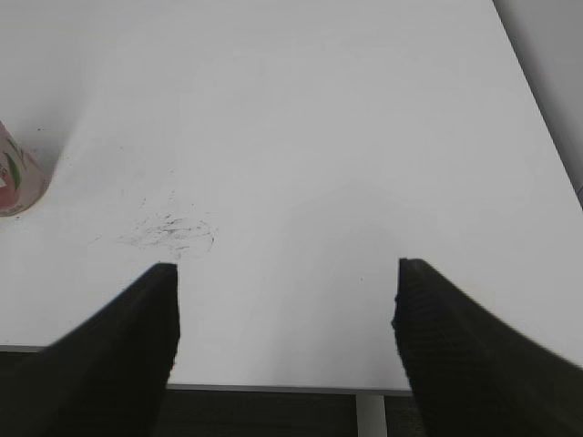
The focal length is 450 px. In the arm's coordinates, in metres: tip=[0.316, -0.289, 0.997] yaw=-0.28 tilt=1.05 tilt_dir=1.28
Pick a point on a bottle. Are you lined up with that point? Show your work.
Bottle: pixel (23, 181)
Where the gripper would land if it went straight down: (274, 434)
Gap right in the image ≈ -0.225 m
Gap up in the image ≈ 0.202 m
Image right, in the arm's axes = (cos(yaw), sin(yaw)) = (cos(-0.28), sin(-0.28)) = (0.961, -0.276)
Image up, in the arm's axes = (-sin(yaw), cos(yaw)) = (0.276, 0.961)
Move = gap right · image right + gap up · image up = -0.225 · (0.961, -0.276) + 0.202 · (0.276, 0.961) = (-0.160, 0.256) m
Target = tip + move = (0.316, -0.289) + (-0.160, 0.256) = (0.156, -0.033) m
Length of the move = √((-0.160)² + 0.256²) = 0.302 m
Lined up (within 0.02 m)? 0.302 ≥ 0.02, so no
